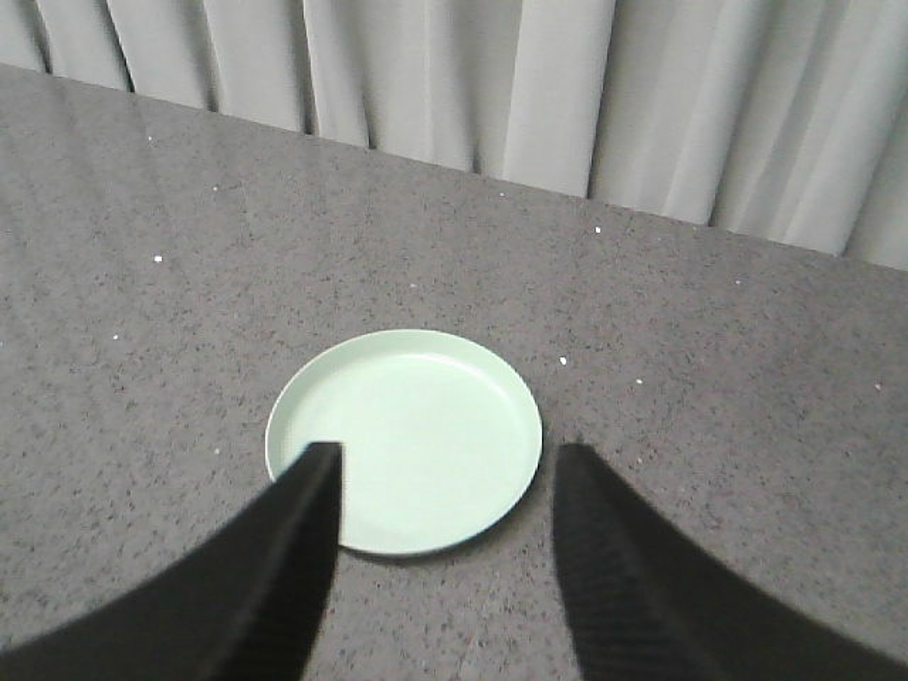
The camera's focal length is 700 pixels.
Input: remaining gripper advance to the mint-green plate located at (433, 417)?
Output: Approx. 33.6cm
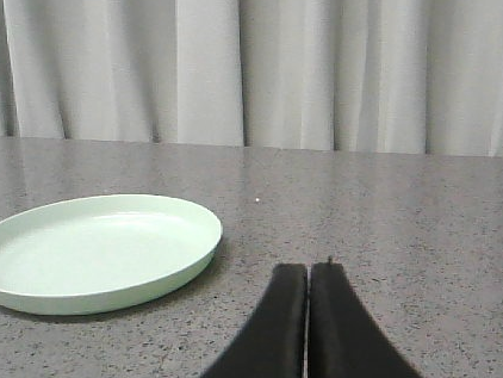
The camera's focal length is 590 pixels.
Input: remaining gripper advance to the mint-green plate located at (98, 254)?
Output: Approx. 28.1cm
